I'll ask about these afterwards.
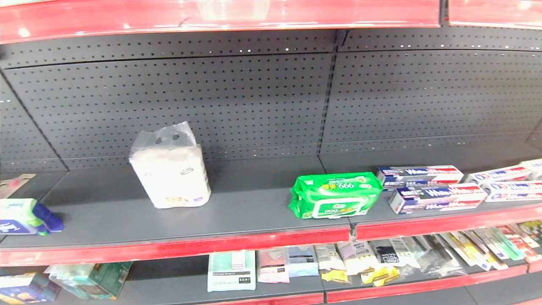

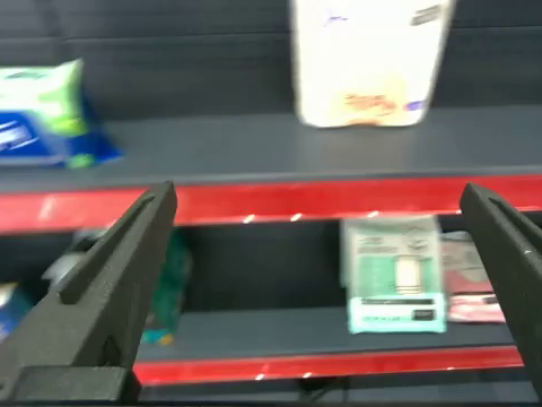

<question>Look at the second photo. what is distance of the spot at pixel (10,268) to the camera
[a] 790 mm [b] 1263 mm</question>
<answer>a</answer>
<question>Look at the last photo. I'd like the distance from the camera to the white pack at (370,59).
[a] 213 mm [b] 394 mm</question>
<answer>b</answer>
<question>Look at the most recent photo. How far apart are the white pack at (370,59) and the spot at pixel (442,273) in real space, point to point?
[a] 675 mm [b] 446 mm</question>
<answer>b</answer>
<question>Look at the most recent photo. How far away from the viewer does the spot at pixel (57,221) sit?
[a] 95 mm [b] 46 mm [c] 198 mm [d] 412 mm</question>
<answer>d</answer>
